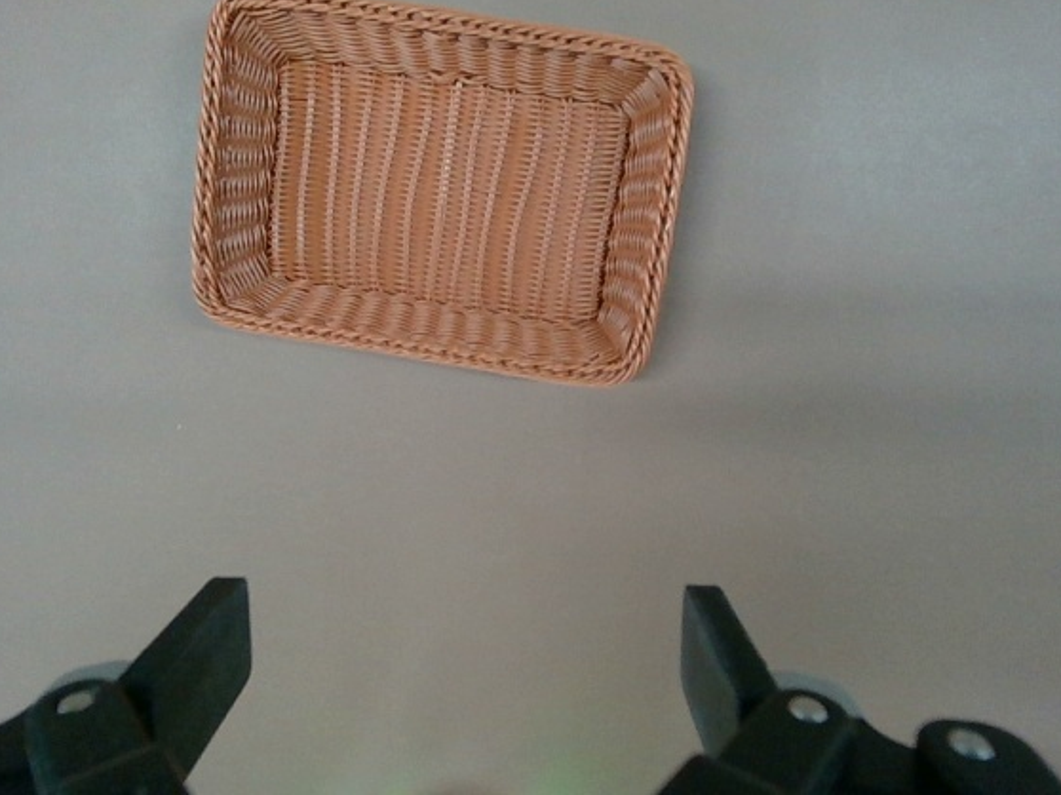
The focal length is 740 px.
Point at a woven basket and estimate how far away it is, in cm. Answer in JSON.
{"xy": [434, 185], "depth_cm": 58.4}
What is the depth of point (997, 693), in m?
0.653
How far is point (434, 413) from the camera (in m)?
0.623
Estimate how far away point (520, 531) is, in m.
0.640
